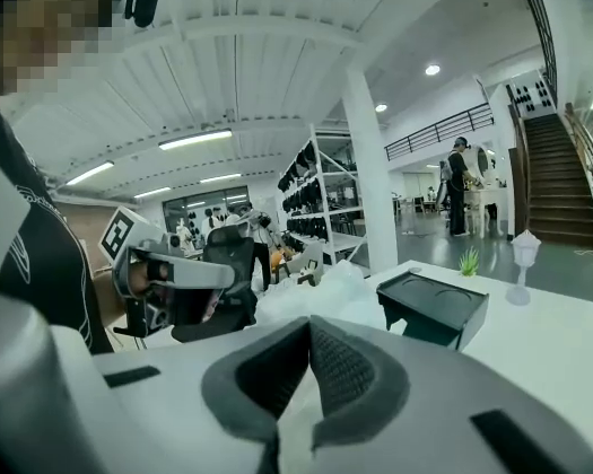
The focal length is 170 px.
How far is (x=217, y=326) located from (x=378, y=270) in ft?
5.285

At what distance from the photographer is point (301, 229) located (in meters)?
2.609

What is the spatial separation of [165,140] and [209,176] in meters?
2.061

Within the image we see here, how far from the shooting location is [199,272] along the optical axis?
17.3cm

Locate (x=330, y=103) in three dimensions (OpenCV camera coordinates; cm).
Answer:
(44.5, -186.8, 197.3)

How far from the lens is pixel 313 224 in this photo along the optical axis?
2038 millimetres

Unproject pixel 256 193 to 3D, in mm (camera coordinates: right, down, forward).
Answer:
(-1187, -1291, 4956)

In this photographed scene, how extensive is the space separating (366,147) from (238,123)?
2283 mm

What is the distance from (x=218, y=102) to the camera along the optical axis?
6.403 feet

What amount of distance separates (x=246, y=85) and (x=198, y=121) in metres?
1.065

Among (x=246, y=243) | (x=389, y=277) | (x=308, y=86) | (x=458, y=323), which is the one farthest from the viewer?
(x=308, y=86)

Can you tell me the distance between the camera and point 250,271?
136.1 cm

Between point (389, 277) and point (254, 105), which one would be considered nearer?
point (389, 277)

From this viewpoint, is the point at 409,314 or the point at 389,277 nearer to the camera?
the point at 409,314

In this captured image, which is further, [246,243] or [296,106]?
[296,106]

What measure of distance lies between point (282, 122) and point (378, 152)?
204.8 centimetres

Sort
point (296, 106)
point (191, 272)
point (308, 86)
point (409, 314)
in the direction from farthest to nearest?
point (296, 106), point (308, 86), point (409, 314), point (191, 272)

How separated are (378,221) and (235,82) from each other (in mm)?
2438

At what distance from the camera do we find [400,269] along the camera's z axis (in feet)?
2.145

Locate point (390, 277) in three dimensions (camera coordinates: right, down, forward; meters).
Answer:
(0.374, 0.164, 0.617)

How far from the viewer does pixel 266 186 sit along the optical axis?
16.342 ft

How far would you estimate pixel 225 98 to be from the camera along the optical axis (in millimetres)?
1922

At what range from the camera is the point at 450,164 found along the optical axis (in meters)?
2.032
